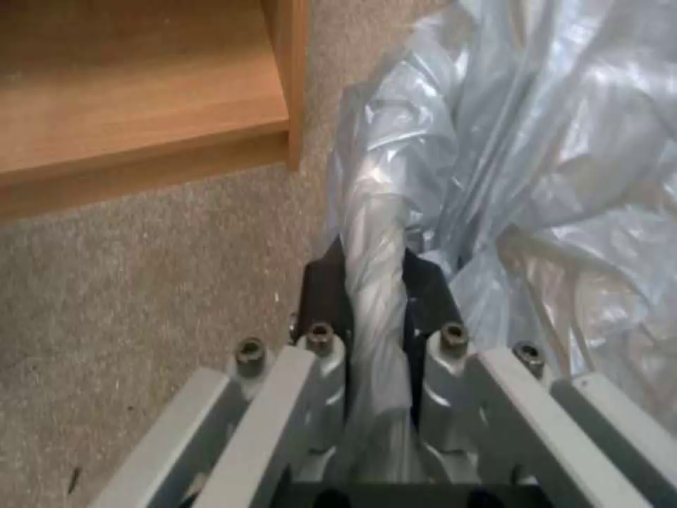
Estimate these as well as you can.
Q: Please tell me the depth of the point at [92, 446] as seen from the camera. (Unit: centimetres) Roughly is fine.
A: In camera coordinates, the point at [92, 446] has a depth of 29 centimetres.
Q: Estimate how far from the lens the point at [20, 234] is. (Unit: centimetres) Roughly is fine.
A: From the viewpoint of this photo, the point at [20, 234] is 33 centimetres away.
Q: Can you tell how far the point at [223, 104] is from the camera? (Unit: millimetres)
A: From where the picture was taken, the point at [223, 104] is about 342 millimetres away.
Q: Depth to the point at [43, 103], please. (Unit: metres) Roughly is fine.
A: The camera is separated from the point at [43, 103] by 0.31 metres.
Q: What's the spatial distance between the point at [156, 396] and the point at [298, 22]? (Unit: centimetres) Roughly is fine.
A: The actual distance between the point at [156, 396] and the point at [298, 22] is close to 28 centimetres.
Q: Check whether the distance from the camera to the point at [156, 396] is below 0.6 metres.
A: Yes
